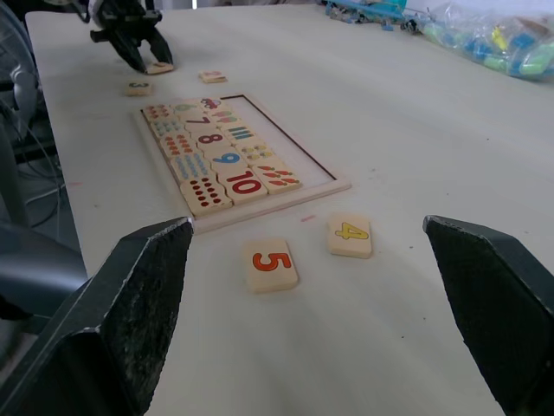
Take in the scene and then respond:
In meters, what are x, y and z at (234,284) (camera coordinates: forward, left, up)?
(0.185, 0.023, -0.043)

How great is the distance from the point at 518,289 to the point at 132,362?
0.245ft

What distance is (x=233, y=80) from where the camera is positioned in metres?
0.42

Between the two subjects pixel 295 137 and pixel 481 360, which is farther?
pixel 295 137

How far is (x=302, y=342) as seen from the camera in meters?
0.16

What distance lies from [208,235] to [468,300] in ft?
0.52

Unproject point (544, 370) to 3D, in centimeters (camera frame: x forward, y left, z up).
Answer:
(5.9, -4.8, -2.9)

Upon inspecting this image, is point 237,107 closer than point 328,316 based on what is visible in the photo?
No

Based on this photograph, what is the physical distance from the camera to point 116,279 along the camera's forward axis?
0.06m

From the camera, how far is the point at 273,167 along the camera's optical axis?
0.881 feet

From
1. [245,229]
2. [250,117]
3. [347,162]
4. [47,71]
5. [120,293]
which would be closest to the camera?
[120,293]

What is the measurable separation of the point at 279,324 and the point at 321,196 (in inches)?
4.28

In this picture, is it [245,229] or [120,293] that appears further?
[245,229]

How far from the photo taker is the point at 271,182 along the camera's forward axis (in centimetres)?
25.1

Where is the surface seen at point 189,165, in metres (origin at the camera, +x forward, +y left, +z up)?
(0.263, 0.067, 0.032)

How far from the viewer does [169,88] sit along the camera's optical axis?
39.6 cm

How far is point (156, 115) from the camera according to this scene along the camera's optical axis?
1.083ft

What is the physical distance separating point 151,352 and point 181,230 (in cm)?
3.4

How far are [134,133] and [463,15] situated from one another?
0.62m

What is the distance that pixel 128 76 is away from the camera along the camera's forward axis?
419mm

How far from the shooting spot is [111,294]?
0.06 m

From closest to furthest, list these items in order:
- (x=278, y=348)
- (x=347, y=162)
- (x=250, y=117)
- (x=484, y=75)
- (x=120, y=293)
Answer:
(x=120, y=293) → (x=278, y=348) → (x=347, y=162) → (x=250, y=117) → (x=484, y=75)

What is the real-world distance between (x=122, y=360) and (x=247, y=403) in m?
0.10
